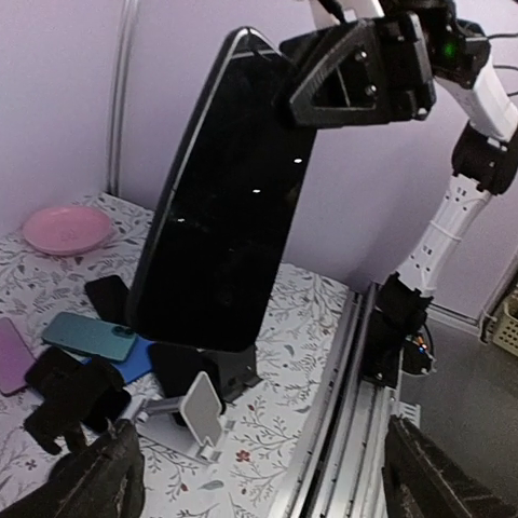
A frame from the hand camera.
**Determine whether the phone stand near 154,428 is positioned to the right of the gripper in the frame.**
nope

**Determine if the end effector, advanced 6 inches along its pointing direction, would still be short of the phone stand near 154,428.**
yep

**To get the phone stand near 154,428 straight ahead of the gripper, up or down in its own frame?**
down

